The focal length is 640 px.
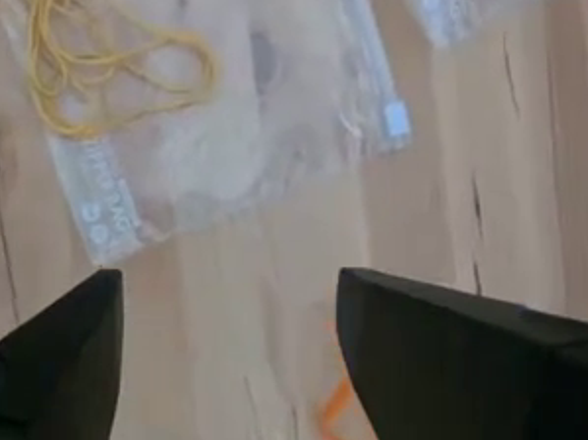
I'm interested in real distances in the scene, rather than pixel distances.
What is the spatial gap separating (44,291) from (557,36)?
27.4cm

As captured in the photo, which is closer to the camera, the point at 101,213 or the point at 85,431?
the point at 85,431

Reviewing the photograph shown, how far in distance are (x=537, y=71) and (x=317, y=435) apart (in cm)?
20.4

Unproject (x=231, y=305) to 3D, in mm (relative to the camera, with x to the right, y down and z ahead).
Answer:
(-28, 37, 278)

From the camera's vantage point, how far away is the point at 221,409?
278mm

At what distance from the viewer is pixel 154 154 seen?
10.29 inches

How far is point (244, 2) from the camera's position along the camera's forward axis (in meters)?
0.274

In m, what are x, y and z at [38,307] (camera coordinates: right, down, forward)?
(-0.103, 0.036, 0.246)

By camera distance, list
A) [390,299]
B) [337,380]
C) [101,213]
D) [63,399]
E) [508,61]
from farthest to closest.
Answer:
1. [508,61]
2. [337,380]
3. [101,213]
4. [390,299]
5. [63,399]

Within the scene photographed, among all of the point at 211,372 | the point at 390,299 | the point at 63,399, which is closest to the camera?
the point at 63,399

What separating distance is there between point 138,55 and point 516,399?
22.3 centimetres

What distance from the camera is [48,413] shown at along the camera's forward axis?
0.195 ft

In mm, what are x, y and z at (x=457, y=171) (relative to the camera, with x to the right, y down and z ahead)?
(74, -23, 320)

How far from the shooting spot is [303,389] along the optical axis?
0.959ft

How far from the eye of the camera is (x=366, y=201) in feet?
0.990

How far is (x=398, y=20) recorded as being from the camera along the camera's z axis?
0.302 metres

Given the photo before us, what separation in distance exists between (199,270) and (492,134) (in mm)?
158

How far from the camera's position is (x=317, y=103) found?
290 mm

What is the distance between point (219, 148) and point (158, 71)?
4.2 centimetres

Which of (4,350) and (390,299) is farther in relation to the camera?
(390,299)

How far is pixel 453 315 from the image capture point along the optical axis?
3.37 inches

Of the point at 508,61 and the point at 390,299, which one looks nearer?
the point at 390,299
